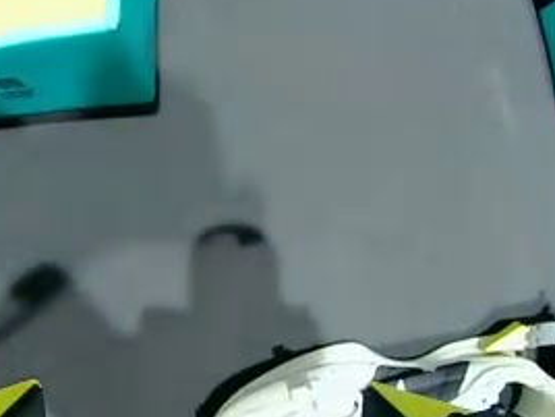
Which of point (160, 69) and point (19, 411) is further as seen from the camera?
point (160, 69)

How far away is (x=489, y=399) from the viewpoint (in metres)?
0.322

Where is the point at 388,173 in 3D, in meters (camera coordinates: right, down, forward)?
(0.093, -0.030, 0.358)

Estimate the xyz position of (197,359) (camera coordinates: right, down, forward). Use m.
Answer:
(-0.062, 0.121, 0.333)

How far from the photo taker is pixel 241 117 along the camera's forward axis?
34.4cm

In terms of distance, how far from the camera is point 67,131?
0.326 meters

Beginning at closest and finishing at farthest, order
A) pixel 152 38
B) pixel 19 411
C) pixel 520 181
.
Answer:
pixel 19 411
pixel 152 38
pixel 520 181

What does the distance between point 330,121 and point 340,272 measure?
12.2cm

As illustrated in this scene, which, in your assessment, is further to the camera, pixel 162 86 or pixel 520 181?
pixel 520 181

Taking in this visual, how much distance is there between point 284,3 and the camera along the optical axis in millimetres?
352

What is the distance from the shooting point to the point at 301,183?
0.348m

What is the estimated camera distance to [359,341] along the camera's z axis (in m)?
0.350

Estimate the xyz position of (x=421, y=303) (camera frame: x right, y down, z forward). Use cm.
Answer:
(12.5, 8.0, 35.8)

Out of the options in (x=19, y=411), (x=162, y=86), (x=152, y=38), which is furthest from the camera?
(x=162, y=86)

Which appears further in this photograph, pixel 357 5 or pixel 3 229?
pixel 357 5

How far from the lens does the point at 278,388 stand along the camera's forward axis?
29.4cm

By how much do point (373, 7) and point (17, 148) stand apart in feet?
1.097

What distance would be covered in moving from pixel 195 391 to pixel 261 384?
0.196 ft

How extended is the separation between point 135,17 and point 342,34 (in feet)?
0.605

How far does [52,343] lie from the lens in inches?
12.52

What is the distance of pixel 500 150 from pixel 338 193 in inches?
6.62

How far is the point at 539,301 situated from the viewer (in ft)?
1.229

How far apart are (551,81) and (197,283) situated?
0.408m
